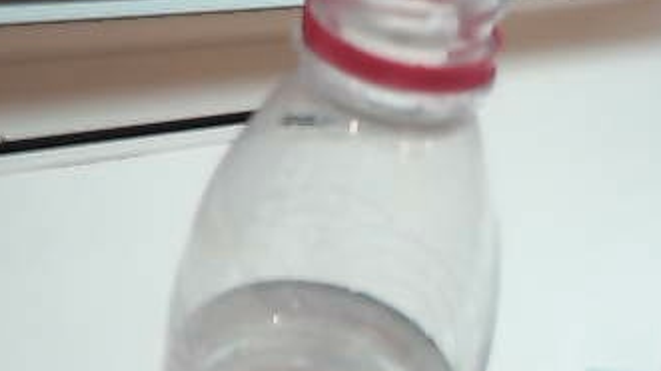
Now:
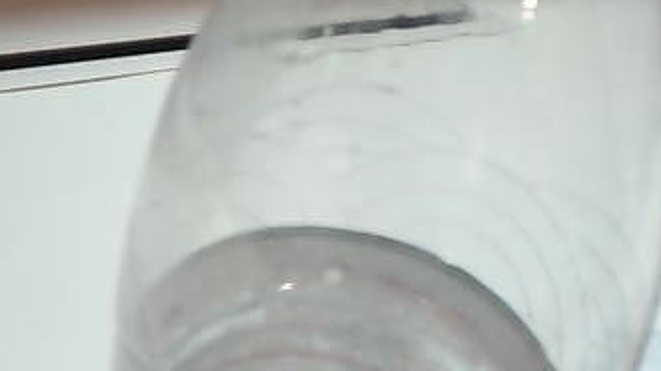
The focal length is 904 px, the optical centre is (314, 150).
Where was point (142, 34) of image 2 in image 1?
[162, 116]
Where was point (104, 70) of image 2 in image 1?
[130, 148]
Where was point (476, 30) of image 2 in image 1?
hidden
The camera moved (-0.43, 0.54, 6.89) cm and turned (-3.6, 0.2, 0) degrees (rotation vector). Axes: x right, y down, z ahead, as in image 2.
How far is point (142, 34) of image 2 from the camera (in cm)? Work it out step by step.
In image 1: (162, 116)
Lens distortion: small
Without the rotation = (162, 116) rotated by (3.6, -0.2, 0) degrees = (158, 59)
Disparity in y = 59 - 34 = 25 px
Pixels from centre = 59 - 150 = -91 px
Depth = (focal length * move down - pixels from centre * move ahead) / disparity = (904 * 0.54 - (-91) * 6.89) / 25 = (488.16 - (-626.99)) / 25 = 1115.15 / 25 = 44.6 cm
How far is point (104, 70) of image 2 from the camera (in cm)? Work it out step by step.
In image 1: (130, 148)
Lens distortion: small
Without the rotation = (130, 148) rotated by (3.6, -0.2, 0) degrees = (126, 91)
Disparity in x = 126 - 104 = 22 px
Pixels from centre = 126 - 314 = -188 px
Depth = (focal length * move right - pixels from centre * move ahead) / disparity = (904 * (-0.43) - (-188) * 6.89) / 22 = (-388.72 - (-1295.32)) / 22 = 906.6 / 22 = 41.2 cm
